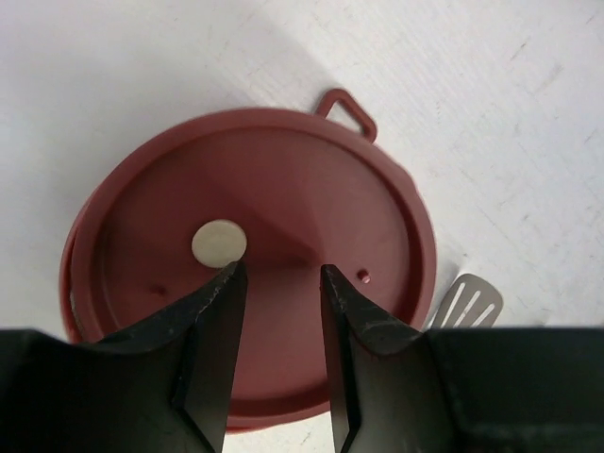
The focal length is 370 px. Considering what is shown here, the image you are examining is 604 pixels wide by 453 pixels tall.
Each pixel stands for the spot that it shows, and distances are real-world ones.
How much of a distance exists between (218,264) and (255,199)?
0.101ft

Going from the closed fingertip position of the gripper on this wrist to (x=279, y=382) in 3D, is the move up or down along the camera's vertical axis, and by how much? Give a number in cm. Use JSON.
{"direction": "down", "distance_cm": 5.7}

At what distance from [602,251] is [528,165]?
11.1cm

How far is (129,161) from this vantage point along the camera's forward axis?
4.99 inches

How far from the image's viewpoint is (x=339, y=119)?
0.212 metres

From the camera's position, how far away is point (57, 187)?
19.0 cm

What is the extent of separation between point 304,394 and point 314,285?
60 millimetres

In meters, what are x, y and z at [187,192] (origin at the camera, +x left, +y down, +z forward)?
(0.040, -0.014, 0.139)

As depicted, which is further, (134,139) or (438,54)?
(438,54)

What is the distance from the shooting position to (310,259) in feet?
0.515

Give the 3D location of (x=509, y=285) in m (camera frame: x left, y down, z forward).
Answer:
(-0.163, 0.042, 0.279)

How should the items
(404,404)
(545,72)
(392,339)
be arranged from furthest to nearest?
(545,72) → (392,339) → (404,404)

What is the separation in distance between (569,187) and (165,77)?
280 mm

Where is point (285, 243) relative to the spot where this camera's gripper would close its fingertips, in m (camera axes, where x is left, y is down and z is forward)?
(-0.001, -0.011, 0.004)

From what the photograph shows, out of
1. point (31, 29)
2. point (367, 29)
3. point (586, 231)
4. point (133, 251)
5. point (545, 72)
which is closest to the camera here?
point (133, 251)

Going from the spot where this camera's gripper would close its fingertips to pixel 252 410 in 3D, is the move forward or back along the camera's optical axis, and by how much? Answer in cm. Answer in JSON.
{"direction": "forward", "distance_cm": 2.8}

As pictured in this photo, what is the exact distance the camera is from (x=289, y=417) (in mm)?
181

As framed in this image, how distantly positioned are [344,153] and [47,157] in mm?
151

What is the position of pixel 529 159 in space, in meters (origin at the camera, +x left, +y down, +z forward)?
(-0.160, -0.048, 0.250)

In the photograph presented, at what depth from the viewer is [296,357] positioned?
0.175 m

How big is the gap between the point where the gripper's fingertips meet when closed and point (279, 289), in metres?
0.014

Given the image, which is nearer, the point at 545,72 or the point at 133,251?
the point at 133,251

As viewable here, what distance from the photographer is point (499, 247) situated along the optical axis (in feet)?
0.874

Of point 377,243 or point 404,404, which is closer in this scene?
point 404,404

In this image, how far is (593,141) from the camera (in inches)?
10.15

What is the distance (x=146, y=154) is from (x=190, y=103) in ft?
0.255

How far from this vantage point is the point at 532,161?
25.2 cm
